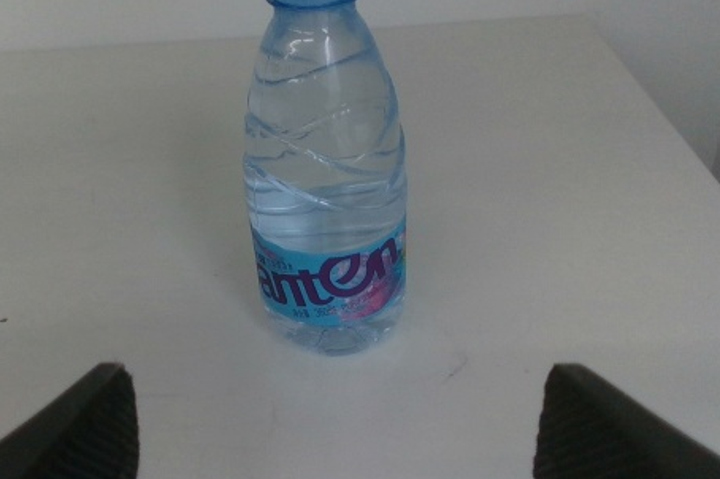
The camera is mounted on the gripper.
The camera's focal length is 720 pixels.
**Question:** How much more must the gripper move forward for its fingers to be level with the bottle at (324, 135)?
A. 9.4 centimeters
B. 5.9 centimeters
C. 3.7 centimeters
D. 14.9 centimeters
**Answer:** D

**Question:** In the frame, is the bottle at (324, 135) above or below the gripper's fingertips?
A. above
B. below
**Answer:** A

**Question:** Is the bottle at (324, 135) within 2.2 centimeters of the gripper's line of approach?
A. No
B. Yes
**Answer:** B

